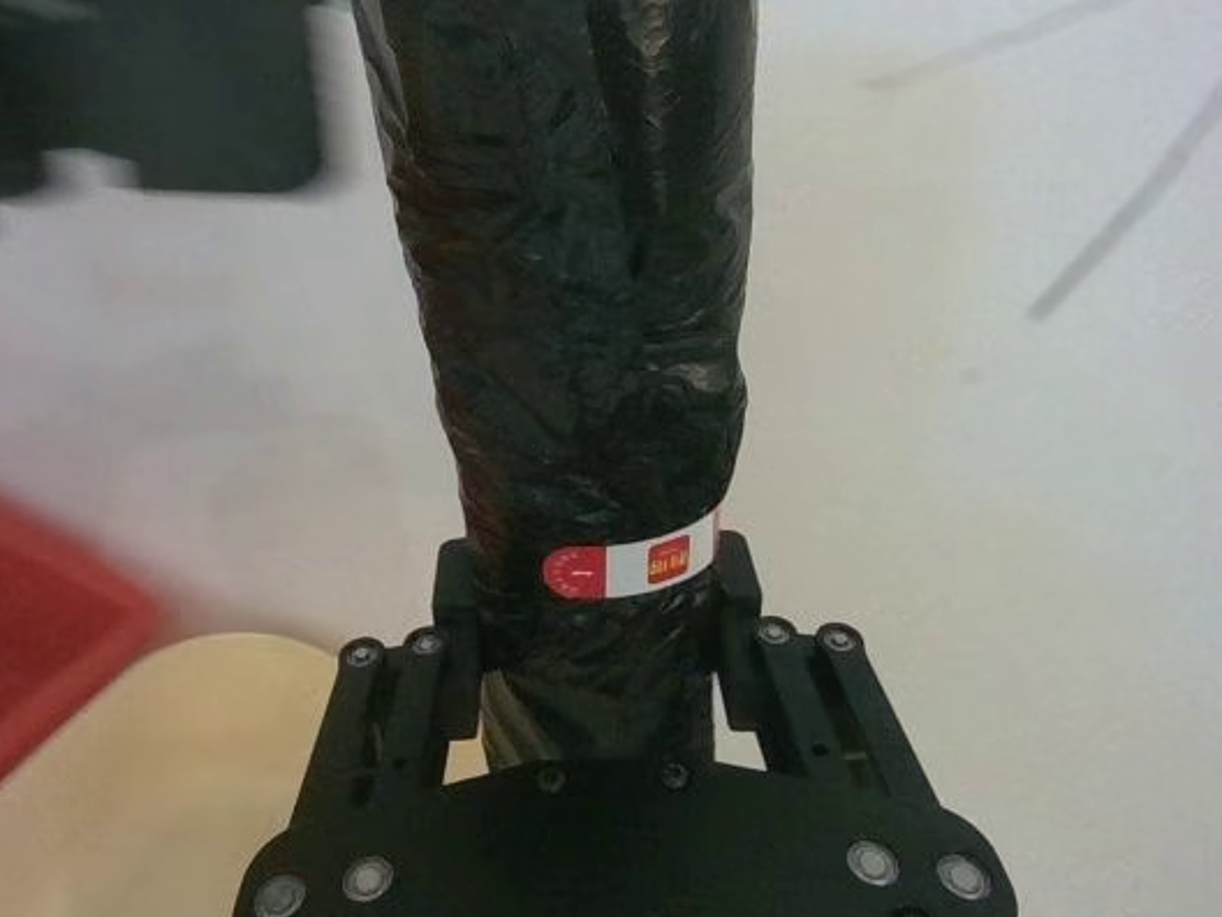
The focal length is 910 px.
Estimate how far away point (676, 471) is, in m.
0.13
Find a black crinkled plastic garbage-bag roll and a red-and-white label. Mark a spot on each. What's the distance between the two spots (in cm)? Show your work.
Black crinkled plastic garbage-bag roll: pixel (563, 82), depth ≈ 10.1 cm
Red-and-white label: pixel (584, 573), depth ≈ 13.9 cm
Offset in the image plane ≈ 6.3 cm
Depth offset = 13.9 - 10.1 = 3.8 cm
Straight-line distance = sqrt(offset in the image plane^2 + depth offset^2) = sqrt(6.3^2 + 3.8^2) = 7.4 cm
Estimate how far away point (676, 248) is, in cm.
11.6
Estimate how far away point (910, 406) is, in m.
0.28
